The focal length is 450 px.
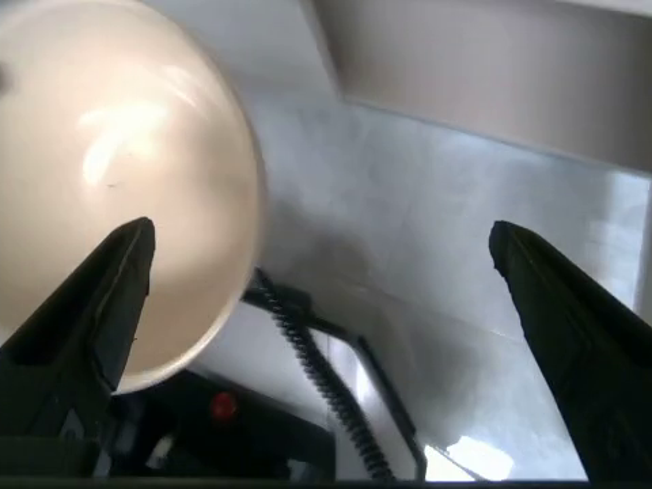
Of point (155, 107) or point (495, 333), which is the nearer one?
point (155, 107)

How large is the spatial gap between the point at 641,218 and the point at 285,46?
0.543 meters

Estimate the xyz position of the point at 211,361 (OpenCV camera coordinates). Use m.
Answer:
(-0.131, 0.133, 0.496)

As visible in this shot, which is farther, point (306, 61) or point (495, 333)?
point (495, 333)

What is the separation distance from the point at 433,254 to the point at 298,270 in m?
0.218

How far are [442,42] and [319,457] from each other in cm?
53.0

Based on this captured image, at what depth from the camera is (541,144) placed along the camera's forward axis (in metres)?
0.580

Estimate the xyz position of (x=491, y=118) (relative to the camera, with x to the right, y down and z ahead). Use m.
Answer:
(0.211, -0.163, 0.589)

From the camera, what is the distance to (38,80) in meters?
0.186

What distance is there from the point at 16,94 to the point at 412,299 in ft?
1.988

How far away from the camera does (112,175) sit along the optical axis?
0.224m

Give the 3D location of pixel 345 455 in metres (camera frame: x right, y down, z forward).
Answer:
(0.019, 0.221, 0.467)

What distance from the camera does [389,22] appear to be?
60.2 cm

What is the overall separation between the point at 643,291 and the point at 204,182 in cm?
51.9

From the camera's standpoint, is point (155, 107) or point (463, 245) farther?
point (463, 245)

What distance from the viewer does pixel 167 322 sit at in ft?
0.701

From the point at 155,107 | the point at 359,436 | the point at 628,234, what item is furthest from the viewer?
the point at 628,234

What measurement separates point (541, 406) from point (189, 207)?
636mm

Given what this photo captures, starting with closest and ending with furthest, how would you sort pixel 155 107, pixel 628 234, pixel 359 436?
pixel 155 107 < pixel 359 436 < pixel 628 234

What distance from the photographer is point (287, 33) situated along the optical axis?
41.6cm

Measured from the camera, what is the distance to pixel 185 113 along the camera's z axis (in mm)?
207

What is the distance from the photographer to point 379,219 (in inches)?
28.12

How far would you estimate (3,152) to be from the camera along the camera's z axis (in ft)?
0.642
